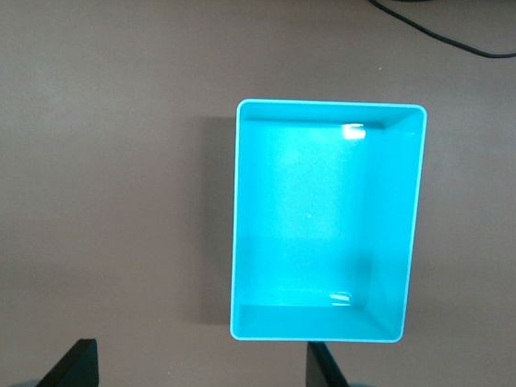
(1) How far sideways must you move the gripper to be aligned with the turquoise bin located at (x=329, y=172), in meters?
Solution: Roughly 0.167 m right for the turquoise bin located at (x=329, y=172).
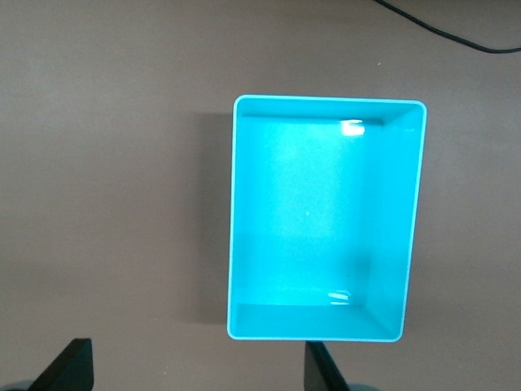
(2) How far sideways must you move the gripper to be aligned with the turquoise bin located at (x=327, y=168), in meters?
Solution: Roughly 0.167 m right for the turquoise bin located at (x=327, y=168).
